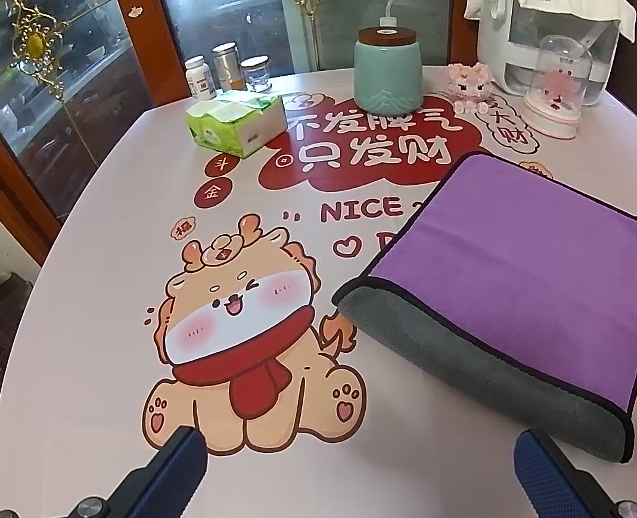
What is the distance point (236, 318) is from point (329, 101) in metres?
0.45

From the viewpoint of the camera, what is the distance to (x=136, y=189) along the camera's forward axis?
1.799 ft

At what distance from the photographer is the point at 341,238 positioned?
1.306 ft

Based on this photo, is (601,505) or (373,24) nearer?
(601,505)

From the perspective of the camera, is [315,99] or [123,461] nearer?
[123,461]

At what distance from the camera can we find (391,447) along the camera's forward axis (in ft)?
0.82

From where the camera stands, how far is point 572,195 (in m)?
0.40

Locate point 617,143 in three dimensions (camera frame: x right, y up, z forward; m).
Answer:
(0.527, 0.246, 0.485)

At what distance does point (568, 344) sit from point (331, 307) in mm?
229

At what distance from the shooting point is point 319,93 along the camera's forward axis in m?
0.66

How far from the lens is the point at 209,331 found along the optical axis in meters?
0.35

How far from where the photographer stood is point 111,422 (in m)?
0.30

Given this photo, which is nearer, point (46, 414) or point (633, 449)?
point (633, 449)

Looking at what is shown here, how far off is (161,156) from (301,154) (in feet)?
0.89

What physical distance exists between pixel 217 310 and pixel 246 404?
108 mm

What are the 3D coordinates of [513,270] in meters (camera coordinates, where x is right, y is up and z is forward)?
(0.195, -0.005, 0.334)

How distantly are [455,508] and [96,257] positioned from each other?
0.53 meters

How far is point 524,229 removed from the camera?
14.44 inches

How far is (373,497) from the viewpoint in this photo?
9.00 inches

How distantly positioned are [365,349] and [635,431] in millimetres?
270

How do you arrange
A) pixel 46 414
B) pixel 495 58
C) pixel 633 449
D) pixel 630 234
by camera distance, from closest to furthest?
pixel 633 449
pixel 46 414
pixel 630 234
pixel 495 58

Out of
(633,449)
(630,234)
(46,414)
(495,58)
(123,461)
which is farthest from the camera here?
(495,58)

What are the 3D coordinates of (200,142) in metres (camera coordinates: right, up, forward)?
(-0.200, 0.202, 0.582)
